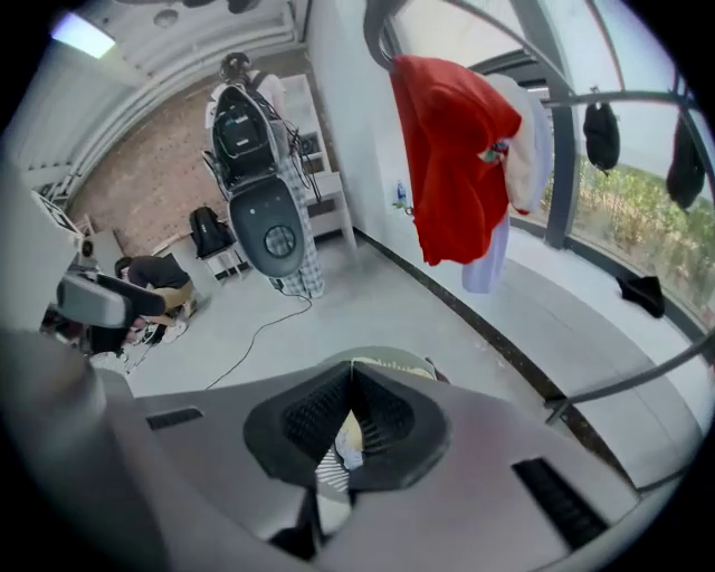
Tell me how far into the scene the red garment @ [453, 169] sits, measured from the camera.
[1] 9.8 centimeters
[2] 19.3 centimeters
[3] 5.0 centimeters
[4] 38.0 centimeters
2
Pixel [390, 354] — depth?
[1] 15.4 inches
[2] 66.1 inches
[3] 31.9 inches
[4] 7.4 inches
1
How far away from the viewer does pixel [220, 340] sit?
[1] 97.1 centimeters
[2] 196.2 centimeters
1
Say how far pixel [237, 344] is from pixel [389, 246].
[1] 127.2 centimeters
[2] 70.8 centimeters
1
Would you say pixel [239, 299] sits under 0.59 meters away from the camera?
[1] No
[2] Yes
1
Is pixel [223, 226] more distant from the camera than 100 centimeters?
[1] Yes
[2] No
1
